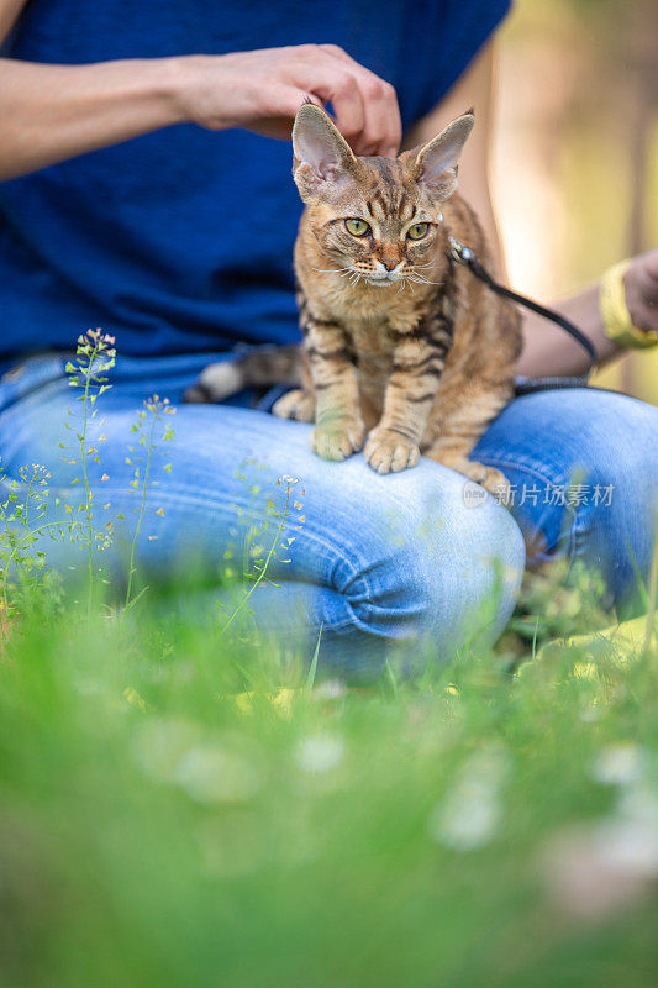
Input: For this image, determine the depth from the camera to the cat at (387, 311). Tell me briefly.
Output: About 94.5 centimeters.
